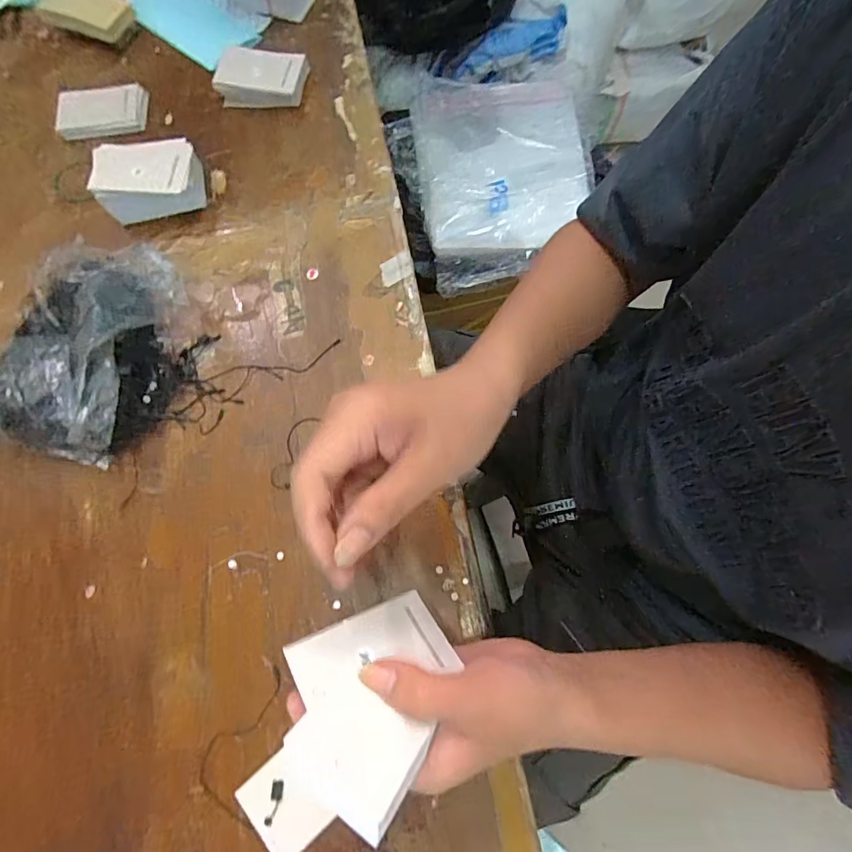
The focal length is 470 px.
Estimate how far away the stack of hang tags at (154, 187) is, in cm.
43.0
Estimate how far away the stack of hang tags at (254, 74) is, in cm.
47.9
